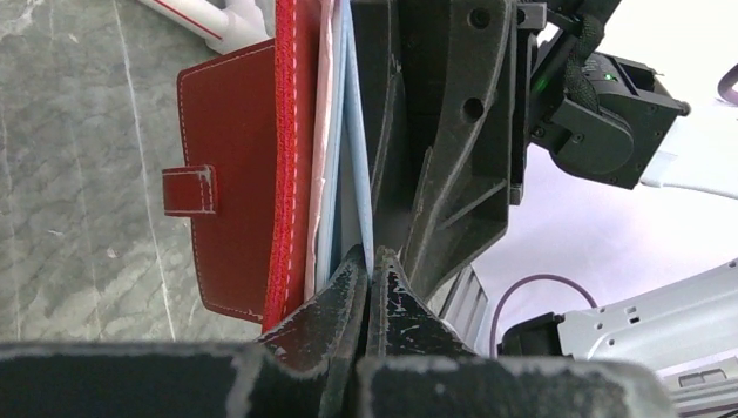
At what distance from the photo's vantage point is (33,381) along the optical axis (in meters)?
0.034

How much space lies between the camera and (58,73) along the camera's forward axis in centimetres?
28.3

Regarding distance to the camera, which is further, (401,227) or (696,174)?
(696,174)

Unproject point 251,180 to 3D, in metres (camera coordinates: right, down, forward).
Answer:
(-0.035, -0.009, 0.155)

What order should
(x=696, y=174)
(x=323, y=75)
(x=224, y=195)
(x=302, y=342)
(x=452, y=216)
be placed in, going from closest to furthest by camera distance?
(x=302, y=342), (x=323, y=75), (x=224, y=195), (x=452, y=216), (x=696, y=174)

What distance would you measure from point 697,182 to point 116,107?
0.353 m

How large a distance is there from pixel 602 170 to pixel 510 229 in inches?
18.77

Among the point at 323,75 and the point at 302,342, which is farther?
the point at 323,75

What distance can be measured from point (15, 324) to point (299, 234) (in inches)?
6.68

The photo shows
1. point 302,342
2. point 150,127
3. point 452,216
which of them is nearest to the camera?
point 302,342

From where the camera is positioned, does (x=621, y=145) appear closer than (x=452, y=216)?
No

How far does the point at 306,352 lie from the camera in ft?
0.243

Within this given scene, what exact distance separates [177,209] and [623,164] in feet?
0.761

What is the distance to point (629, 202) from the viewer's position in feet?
2.194

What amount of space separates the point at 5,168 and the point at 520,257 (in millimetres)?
656

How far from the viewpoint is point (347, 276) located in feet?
0.374

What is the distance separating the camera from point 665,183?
0.295m

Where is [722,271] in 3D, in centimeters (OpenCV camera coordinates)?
(28.3, 5.0, 38.8)

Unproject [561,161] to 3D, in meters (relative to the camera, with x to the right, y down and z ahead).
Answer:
(0.109, -0.027, 0.280)

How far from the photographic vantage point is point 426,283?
183mm

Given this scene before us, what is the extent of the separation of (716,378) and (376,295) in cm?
78.3

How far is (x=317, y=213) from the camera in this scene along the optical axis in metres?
0.130

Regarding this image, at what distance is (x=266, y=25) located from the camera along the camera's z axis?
50.6cm
